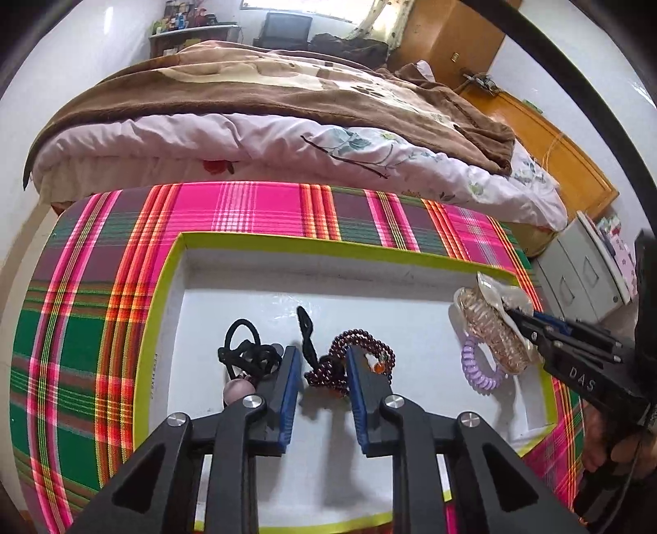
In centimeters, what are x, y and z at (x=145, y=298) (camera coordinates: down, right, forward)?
(0.7, -11.7, 13.3)

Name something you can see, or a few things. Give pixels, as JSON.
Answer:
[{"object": "black cord", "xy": [306, 329]}, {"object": "dark red bead bracelet", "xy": [329, 366]}]

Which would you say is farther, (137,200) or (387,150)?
(387,150)

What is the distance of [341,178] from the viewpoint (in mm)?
457

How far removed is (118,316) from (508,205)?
2.919 feet

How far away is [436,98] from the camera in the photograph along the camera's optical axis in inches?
42.92

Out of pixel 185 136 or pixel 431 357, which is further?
pixel 185 136

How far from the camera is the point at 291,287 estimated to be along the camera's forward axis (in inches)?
6.37

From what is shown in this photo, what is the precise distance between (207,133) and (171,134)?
7.2 cm

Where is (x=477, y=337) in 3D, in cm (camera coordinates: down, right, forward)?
(3.8, 11.6, 16.5)

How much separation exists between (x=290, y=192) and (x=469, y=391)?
0.22 m

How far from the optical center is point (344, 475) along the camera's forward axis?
4.27 inches

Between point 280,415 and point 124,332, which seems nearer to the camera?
point 280,415

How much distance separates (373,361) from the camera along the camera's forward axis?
13.5 centimetres

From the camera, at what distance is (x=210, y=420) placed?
0.07 m

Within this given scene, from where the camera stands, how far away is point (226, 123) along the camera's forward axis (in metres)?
0.37

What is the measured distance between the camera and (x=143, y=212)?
0.543 feet

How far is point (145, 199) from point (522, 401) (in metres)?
0.38
